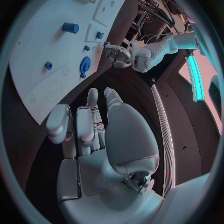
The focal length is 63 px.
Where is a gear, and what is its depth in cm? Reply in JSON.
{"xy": [85, 63], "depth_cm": 21.5}
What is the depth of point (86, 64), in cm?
21.7
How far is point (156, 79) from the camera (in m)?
2.26
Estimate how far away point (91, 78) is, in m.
0.41
